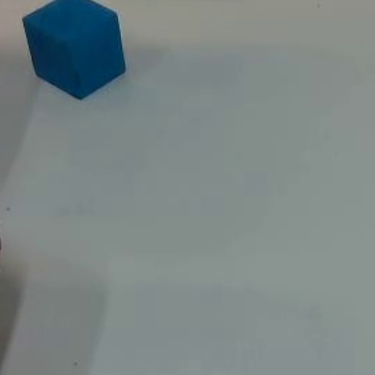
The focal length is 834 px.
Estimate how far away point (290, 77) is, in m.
0.65
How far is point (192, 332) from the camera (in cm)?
48.6
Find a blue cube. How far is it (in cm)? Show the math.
Location: (74, 43)
Opposite edges: (34, 68), (118, 21)
Size in pixels = √((118 - 34)² + (68 - 21)²) = 96 px
Real size ≈ 7.4 cm
Depth = focal length · real size / size in pixels = 834 · 7.4 / 96 = 64.3 cm
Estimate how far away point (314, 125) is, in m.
0.61
